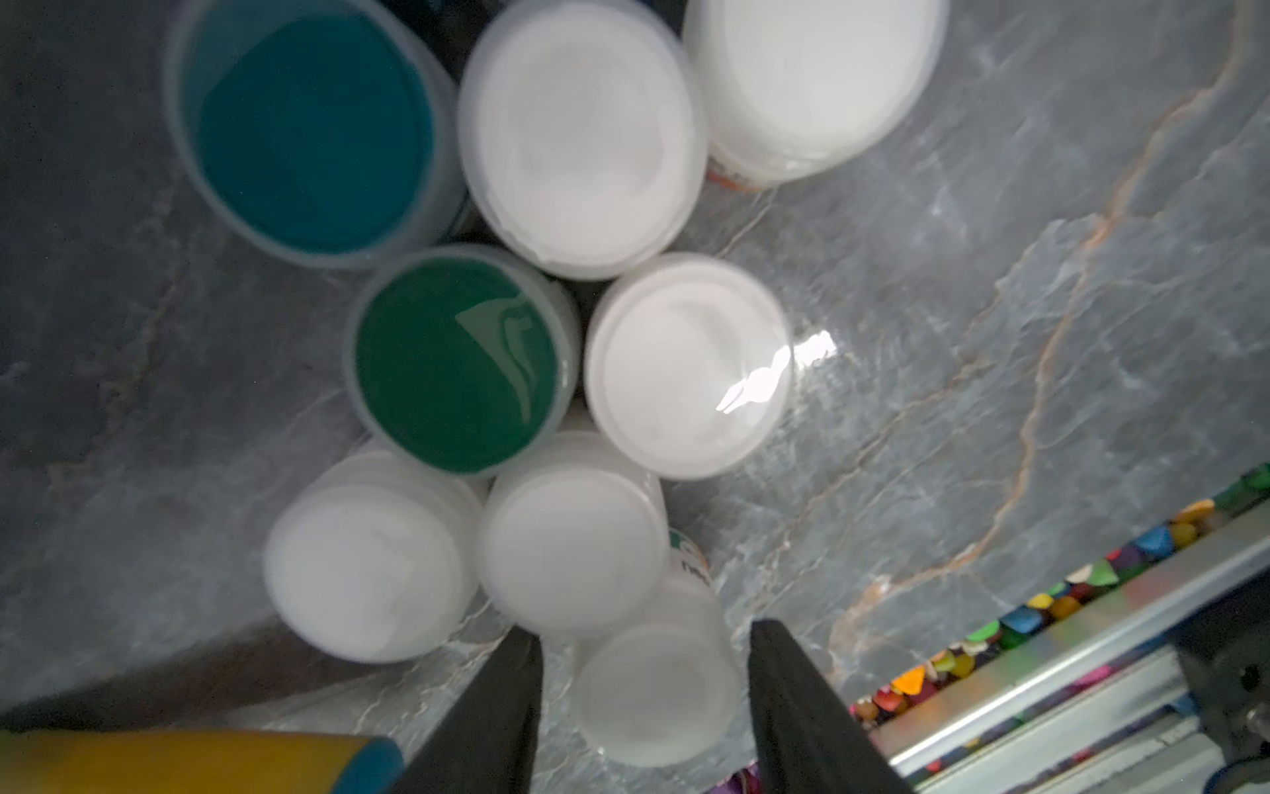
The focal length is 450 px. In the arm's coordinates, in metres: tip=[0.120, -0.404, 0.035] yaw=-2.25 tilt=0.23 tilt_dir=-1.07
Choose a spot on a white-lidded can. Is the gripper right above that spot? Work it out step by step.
White-lidded can: pixel (657, 694)
Going straight down, the gripper lands at: (640, 643)
Gap right in the picture ≈ 0.002 m
Gap up in the picture ≈ 0.000 m
Picture right, in the arm's axes = (cos(yaw), sin(yaw)) = (cos(-2.25), sin(-2.25)) = (-0.628, -0.778)
Picture up, in the arm's axes = (-sin(yaw), cos(yaw)) = (0.778, -0.628)
Move = gap right × picture right + gap up × picture up = 0.002 × (-0.628, -0.778) + 0.000 × (0.778, -0.628) = (-0.001, -0.002) m
New position = tip + move = (0.120, -0.404) + (-0.001, -0.002) = (0.119, -0.406) m
Length of the move = √((-0.001)² + (-0.002)²) = 0.002 m
Lined up (within 0.02 m)? 0.002 < 0.02, so yes
